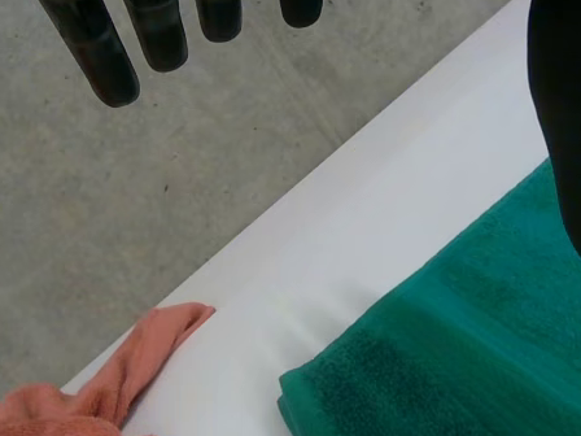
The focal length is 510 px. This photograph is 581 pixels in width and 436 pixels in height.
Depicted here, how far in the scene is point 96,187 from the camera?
1.928 ft

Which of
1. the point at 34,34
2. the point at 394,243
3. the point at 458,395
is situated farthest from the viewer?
the point at 34,34

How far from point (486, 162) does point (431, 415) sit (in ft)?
0.676

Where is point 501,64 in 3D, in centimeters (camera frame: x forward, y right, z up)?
(51.1, 21.7, 15.8)

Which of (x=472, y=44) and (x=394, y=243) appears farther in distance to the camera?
(x=472, y=44)

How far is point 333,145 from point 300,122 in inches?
2.17

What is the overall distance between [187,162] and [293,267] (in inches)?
9.73

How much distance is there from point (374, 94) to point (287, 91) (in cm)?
12.2

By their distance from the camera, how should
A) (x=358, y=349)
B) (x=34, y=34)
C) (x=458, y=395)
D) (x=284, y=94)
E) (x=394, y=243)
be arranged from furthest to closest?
(x=284, y=94) → (x=34, y=34) → (x=394, y=243) → (x=358, y=349) → (x=458, y=395)

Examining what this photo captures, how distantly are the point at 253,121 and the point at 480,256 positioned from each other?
1.377 ft

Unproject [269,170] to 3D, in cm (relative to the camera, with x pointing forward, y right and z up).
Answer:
(64.8, -2.6, 6.0)

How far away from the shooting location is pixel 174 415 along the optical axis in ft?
1.159

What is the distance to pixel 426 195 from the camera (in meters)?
0.377

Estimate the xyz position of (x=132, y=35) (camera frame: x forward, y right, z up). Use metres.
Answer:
(0.575, -0.175, 0.203)

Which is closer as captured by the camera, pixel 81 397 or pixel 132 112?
pixel 81 397

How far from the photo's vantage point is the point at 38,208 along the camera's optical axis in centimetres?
57.2

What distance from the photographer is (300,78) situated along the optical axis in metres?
0.645

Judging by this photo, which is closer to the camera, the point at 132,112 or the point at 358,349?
the point at 358,349

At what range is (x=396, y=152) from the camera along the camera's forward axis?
499mm

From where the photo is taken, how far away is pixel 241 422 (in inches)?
11.68

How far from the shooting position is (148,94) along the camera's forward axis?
1.940 feet

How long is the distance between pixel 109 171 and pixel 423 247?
0.403m

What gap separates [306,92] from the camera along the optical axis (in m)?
0.650
